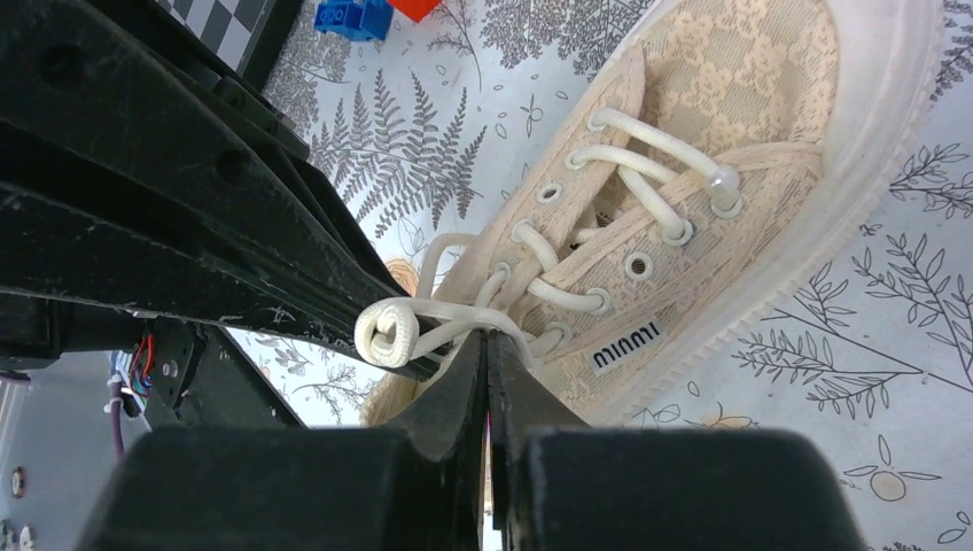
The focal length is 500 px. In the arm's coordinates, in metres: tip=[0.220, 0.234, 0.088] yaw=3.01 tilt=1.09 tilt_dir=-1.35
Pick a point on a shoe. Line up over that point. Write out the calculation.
Shoe: at (703, 184)
Going straight down, the gripper lands at: (488, 342)
Gap right in the image ≈ 0.058 m
Gap up in the image ≈ 0.045 m
Image right, in the arm's axes = (cos(yaw), sin(yaw)) = (cos(3.01), sin(3.01)) = (-0.991, 0.131)
Image up, in the arm's axes = (-sin(yaw), cos(yaw)) = (-0.131, -0.991)
Move = gap right · image right + gap up · image up = 0.058 · (-0.991, 0.131) + 0.045 · (-0.131, -0.991) = (-0.063, -0.037) m
New position = tip + move = (0.220, 0.234) + (-0.063, -0.037) = (0.157, 0.197) m
Length of the move = √((-0.063)² + (-0.037)²) = 0.073 m
Lined up to begin with (within 0.02 m)? 0.073 ≥ 0.02, so no
